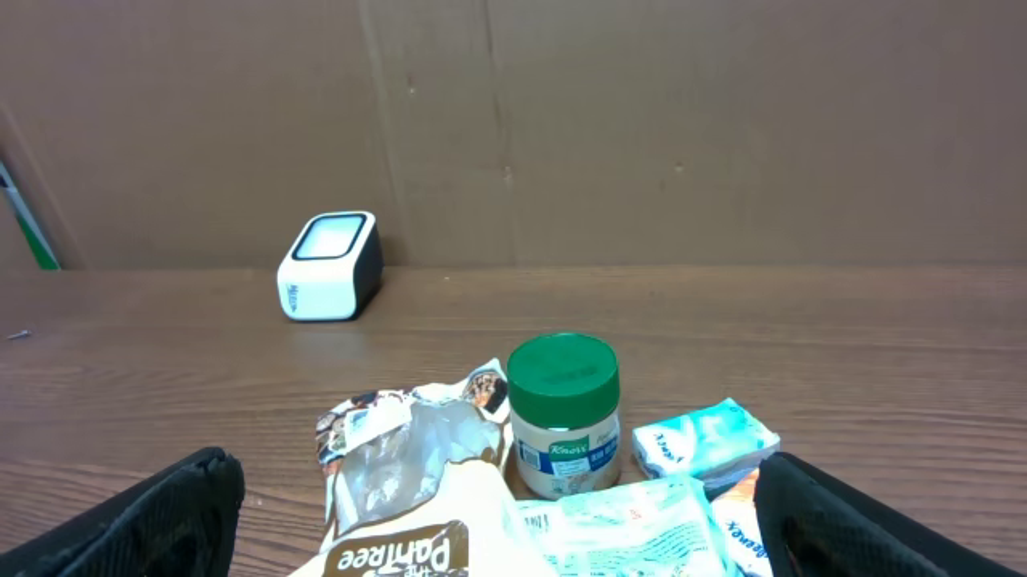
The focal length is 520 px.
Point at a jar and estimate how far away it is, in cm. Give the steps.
Pixel: (562, 367)
Endpoints: (562, 333), (566, 494)
Span in the image = √((566 − 562)² + (494 − 333)²) = 161 px
Real span ≈ 9.3 cm
Depth = focal length × real span ÷ span in the image = 520 × 9.3 ÷ 161 = 30.0 cm
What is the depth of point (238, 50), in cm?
63.6
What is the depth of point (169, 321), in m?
0.627
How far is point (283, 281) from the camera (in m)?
0.561
